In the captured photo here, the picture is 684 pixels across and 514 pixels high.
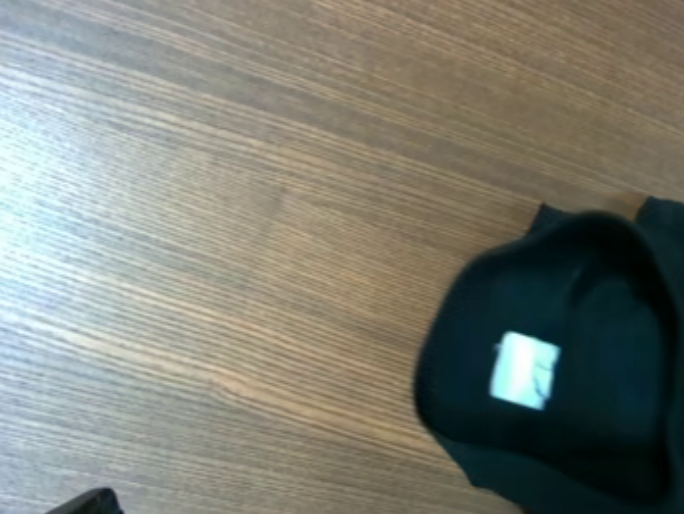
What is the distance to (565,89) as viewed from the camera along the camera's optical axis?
0.33 metres

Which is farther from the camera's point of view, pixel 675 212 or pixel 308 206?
pixel 675 212

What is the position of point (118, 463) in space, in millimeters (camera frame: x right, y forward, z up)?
(-95, 285, -89)

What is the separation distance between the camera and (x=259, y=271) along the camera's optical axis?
0.30 m

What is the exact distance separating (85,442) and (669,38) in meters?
0.36

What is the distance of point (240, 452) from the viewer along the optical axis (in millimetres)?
291

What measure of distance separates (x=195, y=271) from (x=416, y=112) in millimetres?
129

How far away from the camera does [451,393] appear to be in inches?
11.94

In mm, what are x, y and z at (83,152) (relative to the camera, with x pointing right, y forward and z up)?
(-109, 294, 44)

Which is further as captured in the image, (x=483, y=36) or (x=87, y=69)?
(x=483, y=36)

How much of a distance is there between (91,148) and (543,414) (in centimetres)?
24.1

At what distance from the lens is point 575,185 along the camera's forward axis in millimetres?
325

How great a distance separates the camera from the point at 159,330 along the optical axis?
292mm

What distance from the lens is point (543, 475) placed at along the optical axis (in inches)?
11.57

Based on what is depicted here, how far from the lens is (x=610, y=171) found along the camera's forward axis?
32.8cm

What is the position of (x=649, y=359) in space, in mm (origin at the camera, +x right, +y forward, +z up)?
(157, 305, -52)

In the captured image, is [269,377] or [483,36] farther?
[483,36]

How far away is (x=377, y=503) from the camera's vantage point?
0.975 ft

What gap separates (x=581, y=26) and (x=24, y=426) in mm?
328

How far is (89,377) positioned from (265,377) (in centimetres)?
7.3

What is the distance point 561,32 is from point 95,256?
0.25 m
